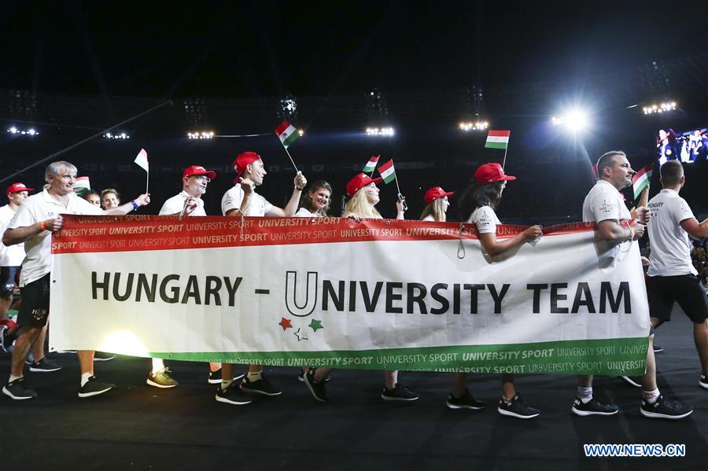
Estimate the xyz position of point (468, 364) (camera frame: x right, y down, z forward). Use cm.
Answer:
(73, 82, 312)

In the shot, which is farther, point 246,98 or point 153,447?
point 246,98

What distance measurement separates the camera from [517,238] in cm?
305

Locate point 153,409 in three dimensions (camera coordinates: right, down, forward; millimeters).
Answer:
(-1422, 1230, 3463)

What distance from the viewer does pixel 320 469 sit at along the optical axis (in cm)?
243

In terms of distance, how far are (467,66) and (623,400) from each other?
16.2 m

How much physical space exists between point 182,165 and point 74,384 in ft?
72.8

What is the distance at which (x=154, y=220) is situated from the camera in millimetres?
3500

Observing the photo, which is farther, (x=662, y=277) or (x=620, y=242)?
(x=662, y=277)

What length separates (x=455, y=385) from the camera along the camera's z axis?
3412mm

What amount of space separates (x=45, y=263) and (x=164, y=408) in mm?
1471

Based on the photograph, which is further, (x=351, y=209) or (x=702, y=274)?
(x=702, y=274)

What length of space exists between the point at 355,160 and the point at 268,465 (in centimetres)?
2269

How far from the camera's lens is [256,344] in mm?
3305

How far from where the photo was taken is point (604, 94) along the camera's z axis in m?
19.0

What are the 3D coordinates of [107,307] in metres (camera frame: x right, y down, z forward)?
(-1.78, 0.52, 3.53)

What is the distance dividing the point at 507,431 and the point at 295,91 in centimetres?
1841

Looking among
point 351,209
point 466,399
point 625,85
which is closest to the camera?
point 466,399

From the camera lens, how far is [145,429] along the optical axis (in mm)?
3029

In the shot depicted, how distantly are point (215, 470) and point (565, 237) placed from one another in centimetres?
244

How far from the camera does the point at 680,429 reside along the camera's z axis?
114 inches

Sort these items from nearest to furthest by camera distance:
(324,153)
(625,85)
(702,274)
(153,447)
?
(153,447) < (702,274) < (625,85) < (324,153)

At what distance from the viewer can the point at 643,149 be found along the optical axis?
71.3ft
